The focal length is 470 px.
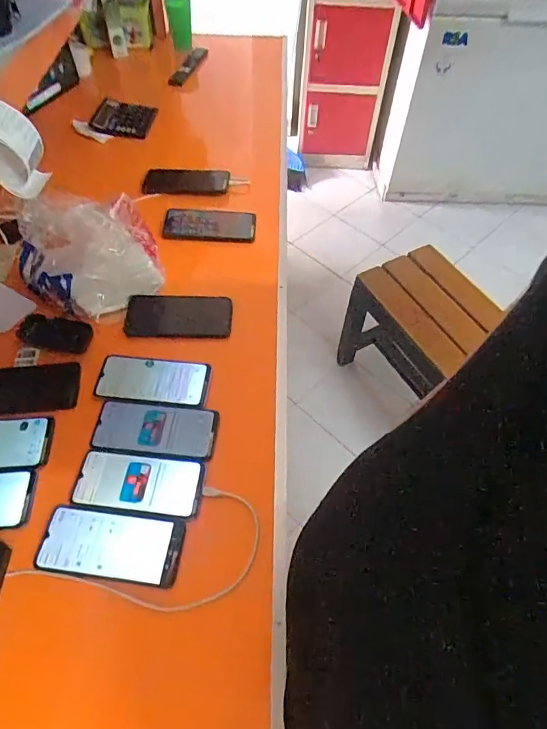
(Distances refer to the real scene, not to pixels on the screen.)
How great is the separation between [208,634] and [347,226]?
1.976m

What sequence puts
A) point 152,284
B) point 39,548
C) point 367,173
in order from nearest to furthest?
1. point 39,548
2. point 152,284
3. point 367,173

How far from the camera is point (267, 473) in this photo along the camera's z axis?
3.839 ft

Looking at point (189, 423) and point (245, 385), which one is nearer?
point (189, 423)

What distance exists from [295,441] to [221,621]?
2.795ft

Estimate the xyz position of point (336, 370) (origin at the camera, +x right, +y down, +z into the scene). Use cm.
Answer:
(23.8, 2.4, 176.7)

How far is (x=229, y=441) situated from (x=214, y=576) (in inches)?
22.84

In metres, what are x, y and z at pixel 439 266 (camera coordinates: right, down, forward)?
(0.567, -0.333, 1.592)

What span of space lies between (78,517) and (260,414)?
0.593m

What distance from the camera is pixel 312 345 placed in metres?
1.770

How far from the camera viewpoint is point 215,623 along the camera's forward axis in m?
0.614

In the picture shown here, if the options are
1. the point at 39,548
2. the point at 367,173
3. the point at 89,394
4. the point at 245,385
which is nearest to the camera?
the point at 39,548

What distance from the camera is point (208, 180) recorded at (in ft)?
3.359

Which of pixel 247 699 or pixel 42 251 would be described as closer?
pixel 247 699

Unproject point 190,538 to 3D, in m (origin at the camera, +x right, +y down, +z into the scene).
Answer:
(-0.101, 0.213, 0.569)

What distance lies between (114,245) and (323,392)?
1148 mm

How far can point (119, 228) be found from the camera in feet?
2.372

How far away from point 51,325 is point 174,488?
13.03 inches

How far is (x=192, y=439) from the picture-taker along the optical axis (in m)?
0.639

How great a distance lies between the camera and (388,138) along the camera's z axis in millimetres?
2487

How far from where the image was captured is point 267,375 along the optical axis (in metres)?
1.090

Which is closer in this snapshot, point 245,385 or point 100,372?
point 100,372

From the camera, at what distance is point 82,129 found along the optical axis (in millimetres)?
1072
